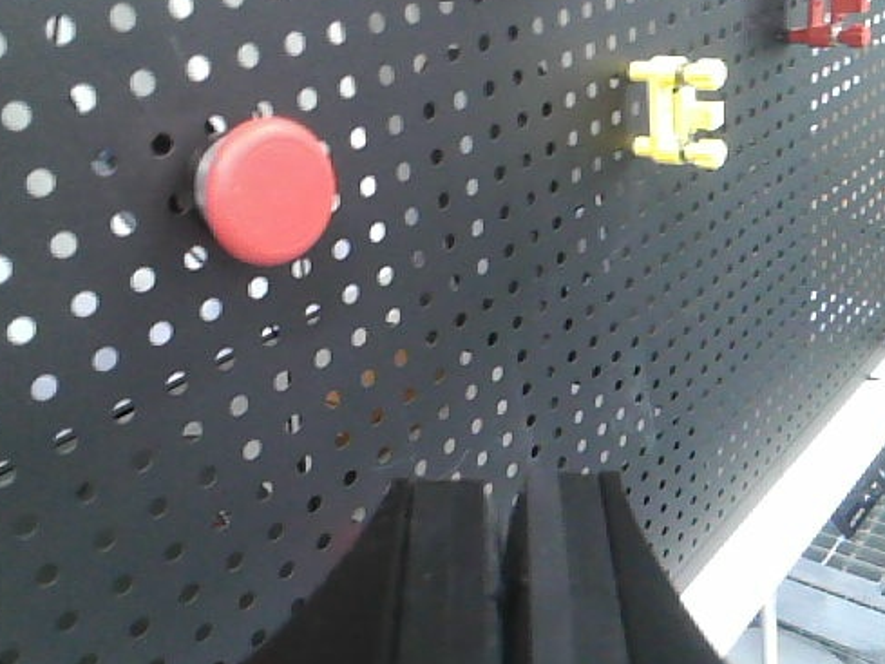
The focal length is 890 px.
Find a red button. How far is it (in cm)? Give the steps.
Position in the image: (266, 190)
Edges: (216, 241), (319, 137)
Size in the image = √((319 − 216)² + (241 − 137)²) = 146 px
Physical size ≈ 4.0 cm
Depth = focal length × physical size / size in the image = 890 × 4.0 / 146 = 24.4 cm
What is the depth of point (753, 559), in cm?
56.2
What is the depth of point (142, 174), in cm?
22.8
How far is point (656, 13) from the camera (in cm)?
39.2
